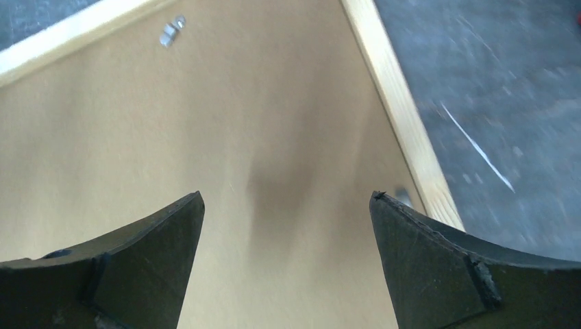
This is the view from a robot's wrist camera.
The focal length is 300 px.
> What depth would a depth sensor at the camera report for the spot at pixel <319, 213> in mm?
202 mm
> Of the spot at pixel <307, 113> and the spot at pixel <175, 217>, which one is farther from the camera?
the spot at pixel <307, 113>
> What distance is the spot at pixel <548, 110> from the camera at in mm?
183 mm
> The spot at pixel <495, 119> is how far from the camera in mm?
187 mm
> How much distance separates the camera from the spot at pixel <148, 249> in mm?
92 mm
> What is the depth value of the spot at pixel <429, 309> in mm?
88 mm
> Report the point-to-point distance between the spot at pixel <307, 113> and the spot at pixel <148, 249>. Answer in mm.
136 mm
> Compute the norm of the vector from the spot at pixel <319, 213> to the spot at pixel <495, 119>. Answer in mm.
128 mm
